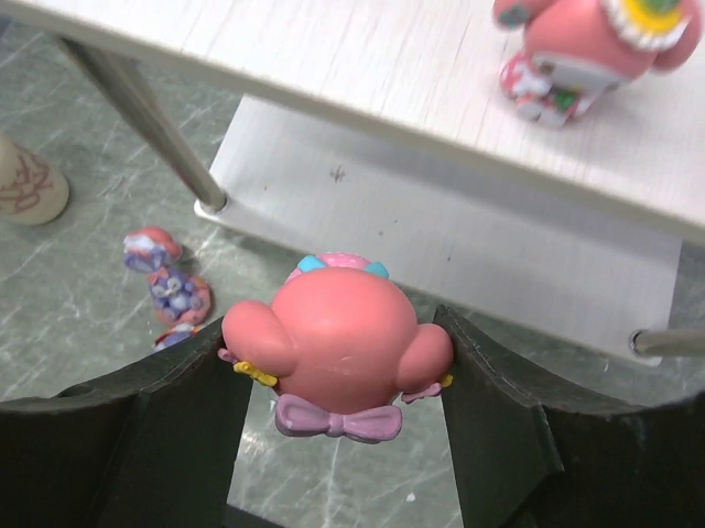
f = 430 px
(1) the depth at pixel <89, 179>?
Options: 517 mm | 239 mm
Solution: 517 mm
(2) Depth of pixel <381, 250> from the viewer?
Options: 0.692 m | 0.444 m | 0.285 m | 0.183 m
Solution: 0.444 m
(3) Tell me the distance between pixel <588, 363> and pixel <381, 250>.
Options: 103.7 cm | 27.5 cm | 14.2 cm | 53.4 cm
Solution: 27.5 cm
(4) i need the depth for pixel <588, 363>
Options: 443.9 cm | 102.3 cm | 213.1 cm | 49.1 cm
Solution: 49.1 cm
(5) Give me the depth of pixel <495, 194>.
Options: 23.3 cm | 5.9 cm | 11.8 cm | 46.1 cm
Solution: 46.1 cm
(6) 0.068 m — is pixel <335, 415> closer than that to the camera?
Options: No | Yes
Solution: No
